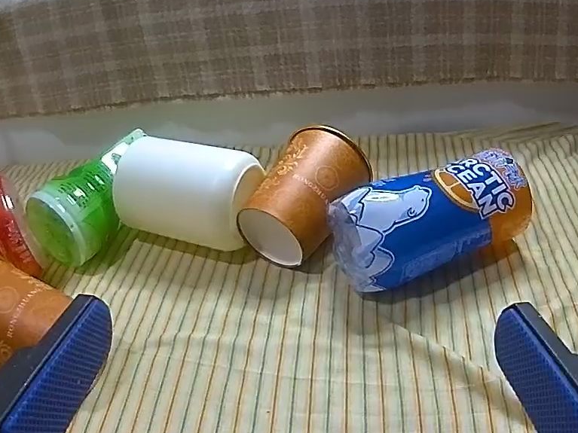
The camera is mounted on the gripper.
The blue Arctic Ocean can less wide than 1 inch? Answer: no
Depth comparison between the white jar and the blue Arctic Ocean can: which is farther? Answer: The white jar sits farther back.
